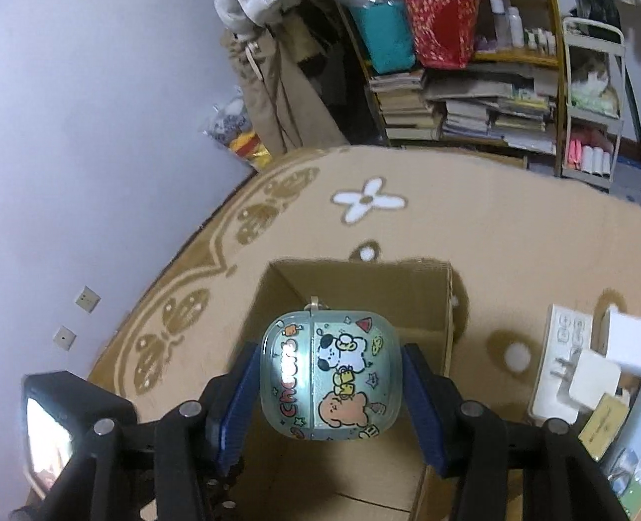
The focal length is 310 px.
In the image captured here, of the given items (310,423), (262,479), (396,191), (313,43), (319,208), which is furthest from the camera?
(313,43)

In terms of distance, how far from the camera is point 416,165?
17.15 inches

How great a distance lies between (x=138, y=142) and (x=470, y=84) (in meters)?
1.207

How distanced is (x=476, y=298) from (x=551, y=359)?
0.326 ft

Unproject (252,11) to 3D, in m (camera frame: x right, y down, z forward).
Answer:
(-0.185, -0.660, 0.601)

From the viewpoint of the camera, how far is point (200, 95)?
106.7 cm

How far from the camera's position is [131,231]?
1.055 metres

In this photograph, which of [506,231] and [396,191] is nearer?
[506,231]

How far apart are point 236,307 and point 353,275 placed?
0.216 metres

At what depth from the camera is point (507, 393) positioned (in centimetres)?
20.9

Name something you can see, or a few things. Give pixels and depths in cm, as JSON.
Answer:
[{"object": "case", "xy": [332, 381], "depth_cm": 10.5}]

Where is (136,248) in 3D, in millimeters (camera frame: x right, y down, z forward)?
(-746, -56, 1088)

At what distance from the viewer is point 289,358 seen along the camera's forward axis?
0.111 metres

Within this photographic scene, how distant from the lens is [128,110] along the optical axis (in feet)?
2.925

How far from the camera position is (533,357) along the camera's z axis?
216 millimetres

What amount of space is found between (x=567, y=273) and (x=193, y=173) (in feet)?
4.181

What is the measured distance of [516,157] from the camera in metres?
0.881

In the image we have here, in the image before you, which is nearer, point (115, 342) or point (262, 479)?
point (262, 479)
